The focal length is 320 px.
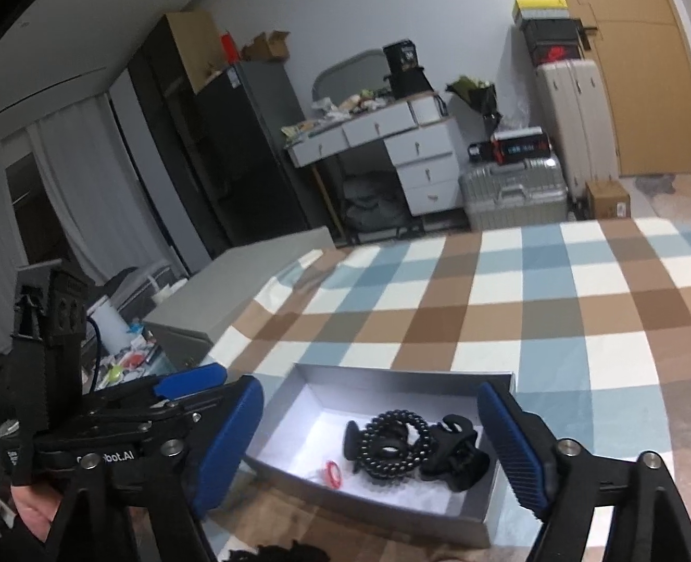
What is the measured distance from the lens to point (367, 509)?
5.80 inches

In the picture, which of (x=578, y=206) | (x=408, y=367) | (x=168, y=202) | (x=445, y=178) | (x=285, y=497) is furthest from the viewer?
(x=168, y=202)

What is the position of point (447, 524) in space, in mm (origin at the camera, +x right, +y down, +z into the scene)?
(47, 118, 117)

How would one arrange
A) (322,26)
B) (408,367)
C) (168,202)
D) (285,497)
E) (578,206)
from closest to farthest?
(285,497), (408,367), (578,206), (322,26), (168,202)

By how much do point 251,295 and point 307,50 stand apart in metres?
2.110

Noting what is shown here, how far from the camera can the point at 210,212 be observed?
2.532 m

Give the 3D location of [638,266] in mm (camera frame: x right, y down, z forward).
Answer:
(339, -21, 257)

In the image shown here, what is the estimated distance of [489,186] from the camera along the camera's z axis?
123.4 centimetres

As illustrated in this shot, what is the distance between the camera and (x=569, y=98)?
98.6cm

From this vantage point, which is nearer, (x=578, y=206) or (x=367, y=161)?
(x=578, y=206)

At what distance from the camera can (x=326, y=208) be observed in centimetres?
216.8

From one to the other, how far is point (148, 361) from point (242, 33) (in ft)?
8.198

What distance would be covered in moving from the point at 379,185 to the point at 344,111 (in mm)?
521

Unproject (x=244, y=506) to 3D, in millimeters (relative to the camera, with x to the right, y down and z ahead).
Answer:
(-94, 194, 221)

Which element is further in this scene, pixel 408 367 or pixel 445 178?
pixel 445 178

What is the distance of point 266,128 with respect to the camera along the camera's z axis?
71.36 inches

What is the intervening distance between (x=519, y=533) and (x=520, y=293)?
258 mm

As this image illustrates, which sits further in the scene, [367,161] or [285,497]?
[367,161]

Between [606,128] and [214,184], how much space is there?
2609 mm

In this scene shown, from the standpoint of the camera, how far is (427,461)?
0.175 metres

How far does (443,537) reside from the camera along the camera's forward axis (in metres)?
0.137

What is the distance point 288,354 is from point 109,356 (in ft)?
3.315

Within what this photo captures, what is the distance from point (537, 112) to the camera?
147.2 centimetres
